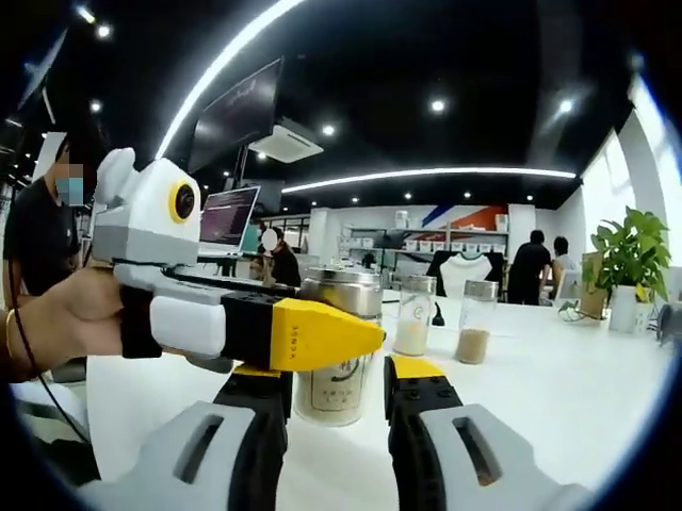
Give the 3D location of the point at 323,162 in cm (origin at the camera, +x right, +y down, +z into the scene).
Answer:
(-28.8, -188.4, 427.3)

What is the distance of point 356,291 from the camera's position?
10.2 centimetres

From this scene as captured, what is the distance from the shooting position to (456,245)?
4471 millimetres

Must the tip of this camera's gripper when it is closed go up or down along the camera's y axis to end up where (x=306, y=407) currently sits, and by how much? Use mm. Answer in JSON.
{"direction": "down", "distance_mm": 25}

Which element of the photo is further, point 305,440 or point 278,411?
point 305,440

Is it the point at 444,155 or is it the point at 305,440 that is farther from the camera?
the point at 444,155

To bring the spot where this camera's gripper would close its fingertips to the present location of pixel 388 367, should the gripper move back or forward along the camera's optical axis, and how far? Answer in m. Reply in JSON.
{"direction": "back", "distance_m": 0.028}

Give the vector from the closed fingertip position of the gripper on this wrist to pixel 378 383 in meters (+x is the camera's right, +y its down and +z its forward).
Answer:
(0.035, 0.089, 0.094)

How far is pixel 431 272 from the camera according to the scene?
123.3 centimetres

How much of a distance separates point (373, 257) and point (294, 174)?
8.750 ft

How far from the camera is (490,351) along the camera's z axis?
0.298m

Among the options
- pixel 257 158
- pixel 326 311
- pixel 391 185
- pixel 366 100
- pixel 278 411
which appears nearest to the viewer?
pixel 278 411

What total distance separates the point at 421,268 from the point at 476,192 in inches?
88.93

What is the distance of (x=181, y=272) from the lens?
0.114 meters

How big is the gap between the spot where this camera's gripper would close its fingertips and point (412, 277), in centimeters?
21.0

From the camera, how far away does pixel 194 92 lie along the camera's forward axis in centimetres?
161.1

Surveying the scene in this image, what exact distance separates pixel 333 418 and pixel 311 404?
14 mm

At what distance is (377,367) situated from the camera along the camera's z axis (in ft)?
0.868

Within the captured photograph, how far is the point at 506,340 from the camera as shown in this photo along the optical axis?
346 millimetres

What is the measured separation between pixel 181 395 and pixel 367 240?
17.656ft

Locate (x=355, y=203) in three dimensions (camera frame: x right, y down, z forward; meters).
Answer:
(0.458, -1.346, 5.741)

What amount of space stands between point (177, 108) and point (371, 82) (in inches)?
108.29

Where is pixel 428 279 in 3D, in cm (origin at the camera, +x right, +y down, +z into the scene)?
(13.0, 3.4, 30.3)

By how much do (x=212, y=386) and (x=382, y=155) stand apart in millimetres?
4238

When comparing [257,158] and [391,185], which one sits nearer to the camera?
[257,158]

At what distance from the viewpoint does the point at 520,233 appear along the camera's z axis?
3570mm

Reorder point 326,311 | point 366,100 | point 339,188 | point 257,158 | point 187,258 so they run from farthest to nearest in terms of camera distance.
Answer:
1. point 339,188
2. point 257,158
3. point 366,100
4. point 187,258
5. point 326,311
